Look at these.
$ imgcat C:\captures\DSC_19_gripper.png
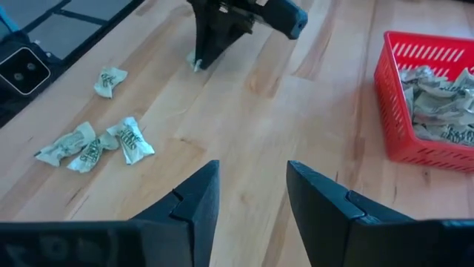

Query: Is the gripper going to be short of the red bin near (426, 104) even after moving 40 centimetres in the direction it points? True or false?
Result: False
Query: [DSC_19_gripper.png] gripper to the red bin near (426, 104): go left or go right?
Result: My answer: right.
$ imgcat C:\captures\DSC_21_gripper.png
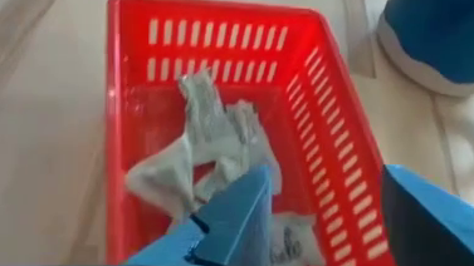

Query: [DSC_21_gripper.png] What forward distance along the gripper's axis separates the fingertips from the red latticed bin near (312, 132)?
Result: 11.4 centimetres along the approach axis.
